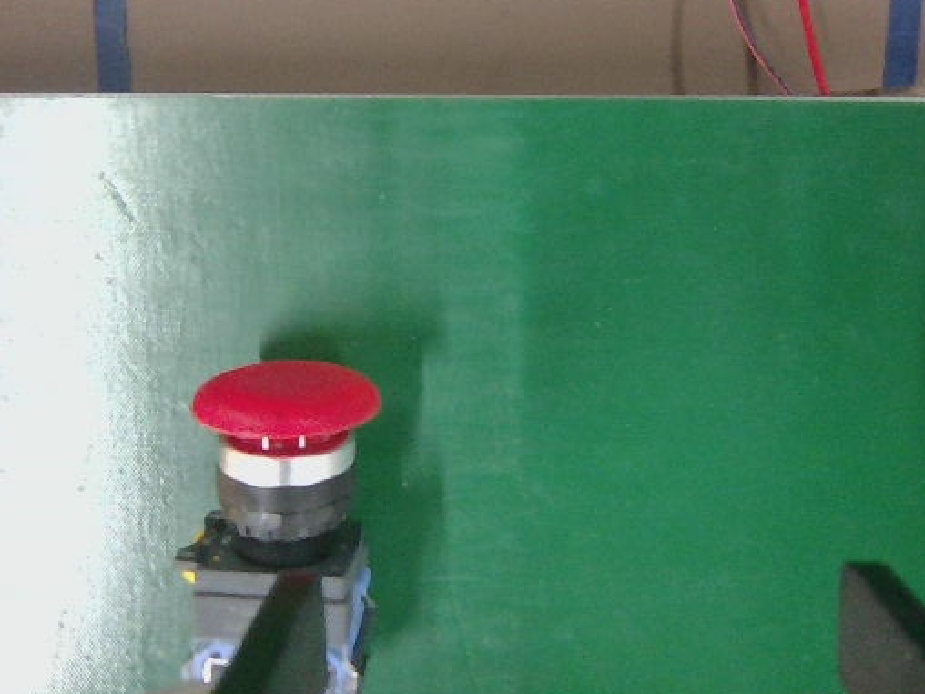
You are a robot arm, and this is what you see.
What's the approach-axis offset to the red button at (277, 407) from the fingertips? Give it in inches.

0.7

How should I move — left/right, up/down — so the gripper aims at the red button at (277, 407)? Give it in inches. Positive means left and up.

[+2.4, +1.2]

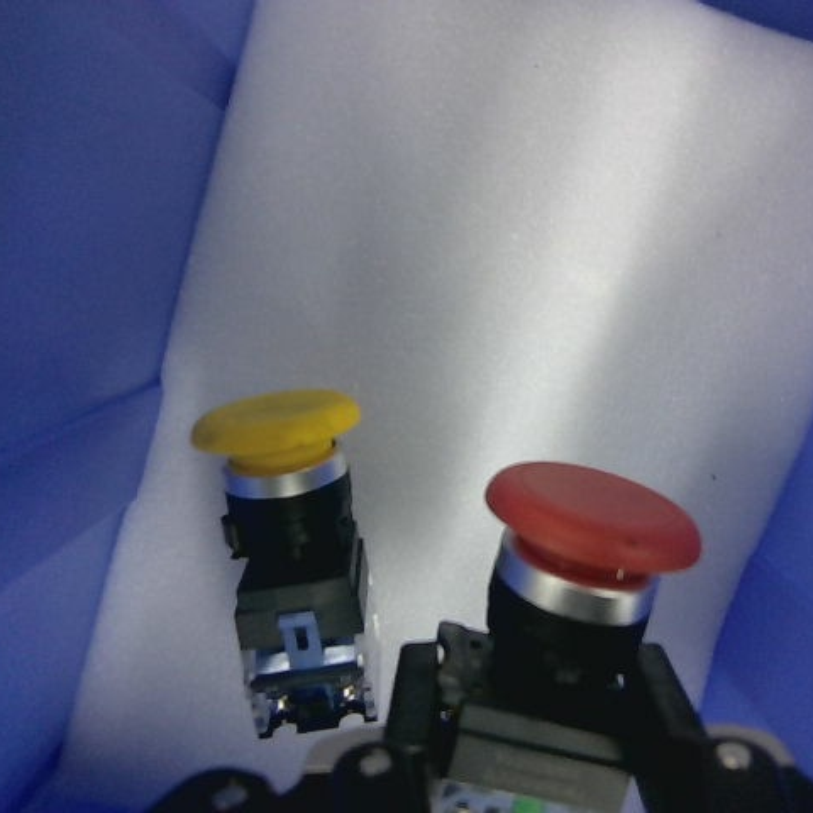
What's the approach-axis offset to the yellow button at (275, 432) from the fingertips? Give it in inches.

1.0

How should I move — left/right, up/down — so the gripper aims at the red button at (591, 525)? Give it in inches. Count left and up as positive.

[-0.4, +1.5]

